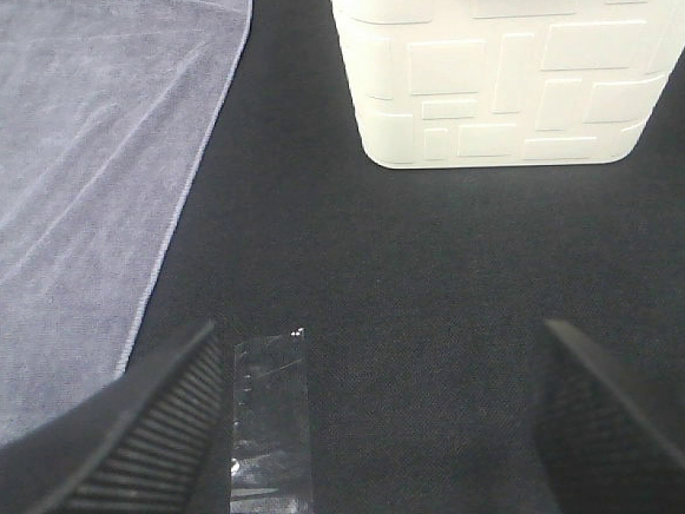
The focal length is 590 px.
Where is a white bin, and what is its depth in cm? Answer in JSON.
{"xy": [491, 57], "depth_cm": 39.1}
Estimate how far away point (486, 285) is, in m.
0.415
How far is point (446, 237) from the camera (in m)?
0.442
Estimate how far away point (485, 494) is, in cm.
33.2
